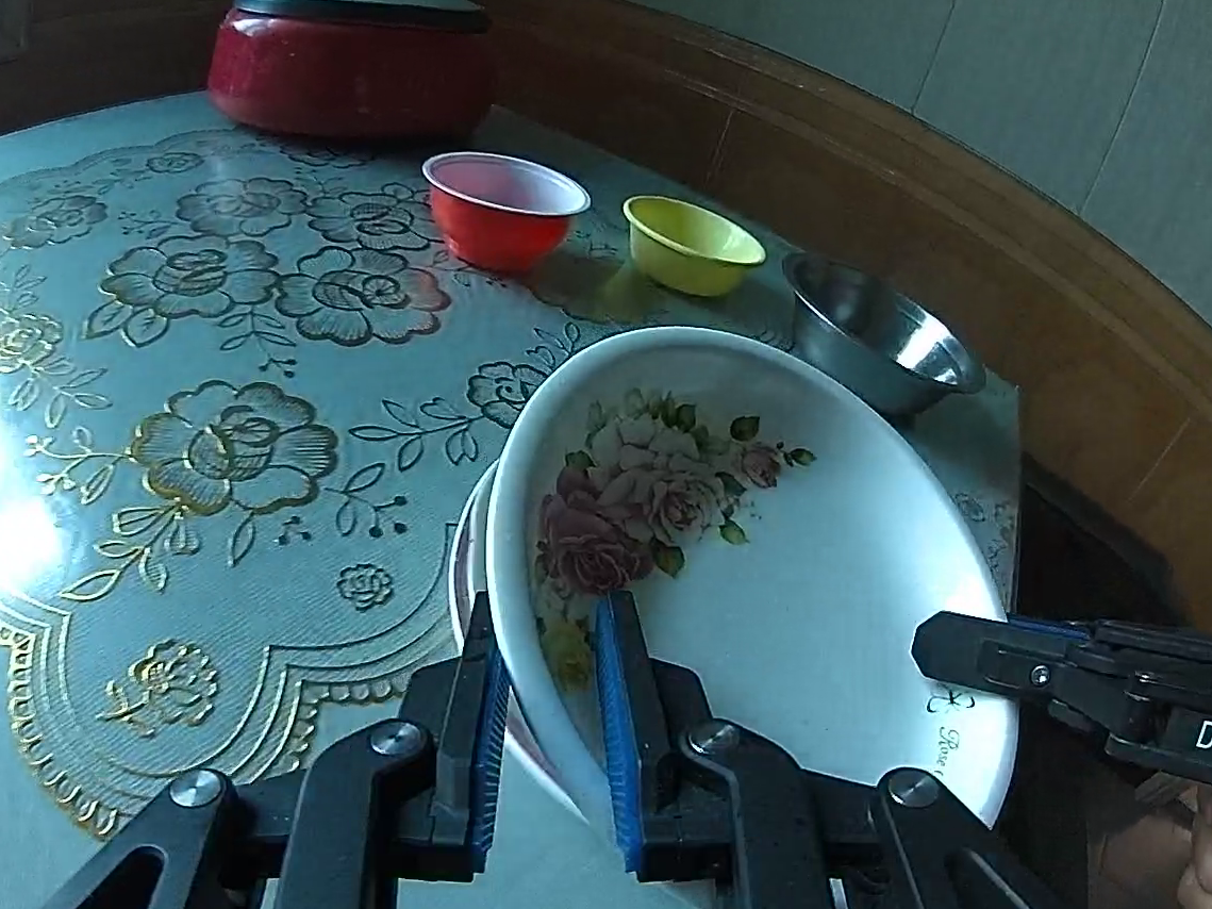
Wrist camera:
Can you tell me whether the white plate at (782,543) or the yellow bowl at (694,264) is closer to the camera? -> The white plate
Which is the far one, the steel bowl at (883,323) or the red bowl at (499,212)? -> The steel bowl
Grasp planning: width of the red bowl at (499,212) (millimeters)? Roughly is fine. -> 90mm
